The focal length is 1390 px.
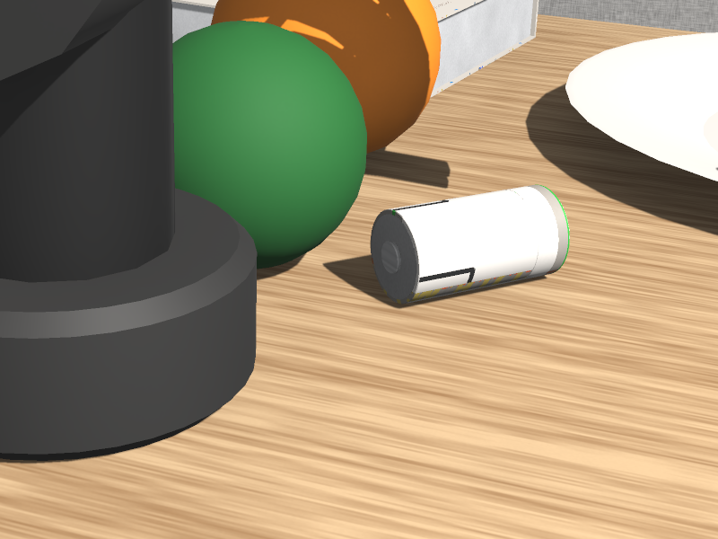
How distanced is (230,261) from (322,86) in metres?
0.074

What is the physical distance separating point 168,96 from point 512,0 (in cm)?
36.1

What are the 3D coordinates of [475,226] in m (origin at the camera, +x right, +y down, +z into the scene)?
(0.031, -0.011, 0.373)

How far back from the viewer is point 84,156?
0.288 metres

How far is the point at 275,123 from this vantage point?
0.356m

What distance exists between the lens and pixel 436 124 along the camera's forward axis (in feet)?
1.750

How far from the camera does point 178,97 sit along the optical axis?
359mm

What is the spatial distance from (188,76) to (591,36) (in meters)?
0.361

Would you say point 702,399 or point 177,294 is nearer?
point 177,294

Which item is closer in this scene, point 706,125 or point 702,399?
point 702,399

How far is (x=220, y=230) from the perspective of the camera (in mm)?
329

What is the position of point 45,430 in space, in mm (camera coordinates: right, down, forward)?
(-66, 34, 290)

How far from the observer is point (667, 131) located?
0.503m

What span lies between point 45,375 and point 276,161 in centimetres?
9.8

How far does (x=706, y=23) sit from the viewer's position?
3.093 m

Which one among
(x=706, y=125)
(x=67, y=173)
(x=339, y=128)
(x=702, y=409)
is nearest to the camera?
(x=67, y=173)

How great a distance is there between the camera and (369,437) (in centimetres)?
31.1

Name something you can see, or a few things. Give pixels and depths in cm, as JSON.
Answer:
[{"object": "ball", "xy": [267, 134], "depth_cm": 35.5}]
